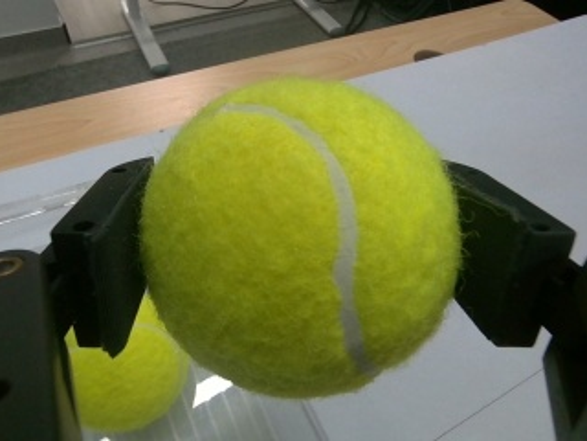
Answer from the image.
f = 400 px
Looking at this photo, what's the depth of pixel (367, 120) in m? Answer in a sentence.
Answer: The estimated depth of pixel (367, 120) from the camera is 0.080 metres.
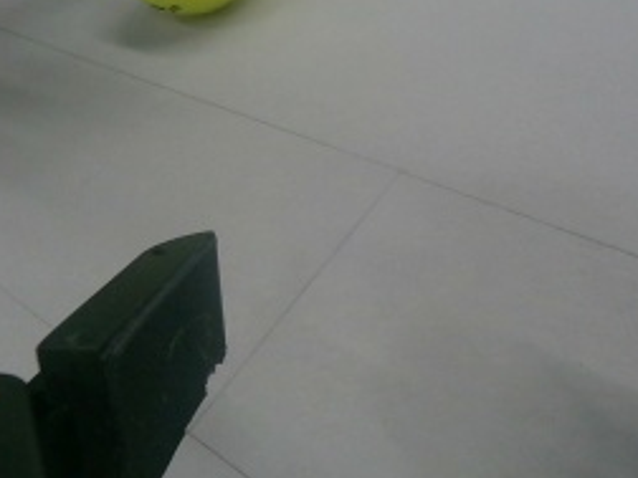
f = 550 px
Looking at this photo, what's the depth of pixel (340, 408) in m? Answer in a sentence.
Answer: The estimated depth of pixel (340, 408) from the camera is 0.127 metres.
